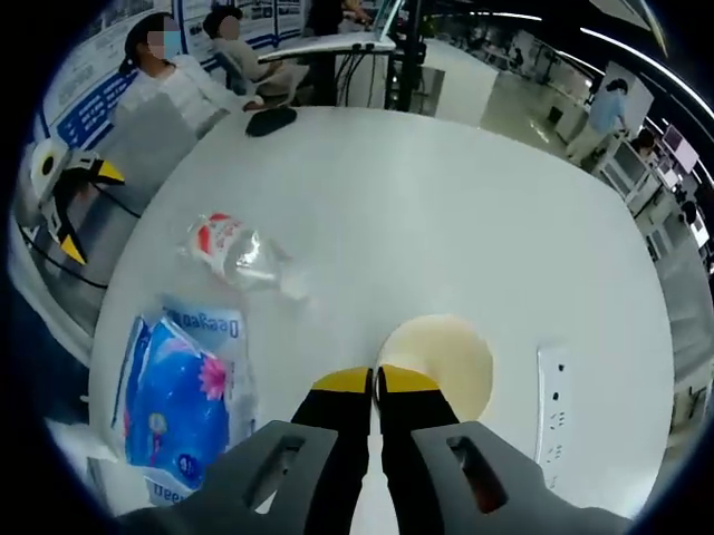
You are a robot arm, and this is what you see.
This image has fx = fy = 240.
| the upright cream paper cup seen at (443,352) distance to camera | 117 millimeters. |
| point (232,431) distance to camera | 122 millimeters. |
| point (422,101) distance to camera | 1670 millimeters. |
